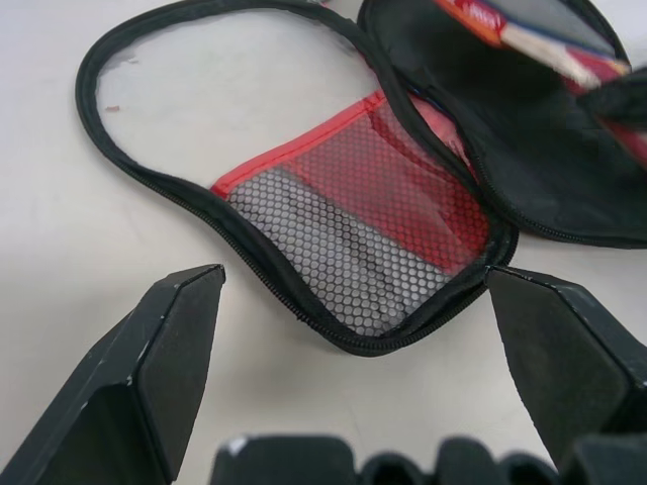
Prompt: Say whether pixel x=232, y=232 is located less than 7 cm from the camera that shot this. (Y/N)
Response: N.

Prompt: What's the z-distance of pixel x=361, y=212 from the camera? Reply in plain English.
Response: That's 17.0 cm.

Prompt: the depth at pixel x=360, y=302? Reply in plain English.
Response: 14.9 cm, roughly.

Prompt: Say which is nearer to the lens: pixel x=303, y=213 or pixel x=521, y=166. Reply in plain English.
Response: pixel x=303, y=213

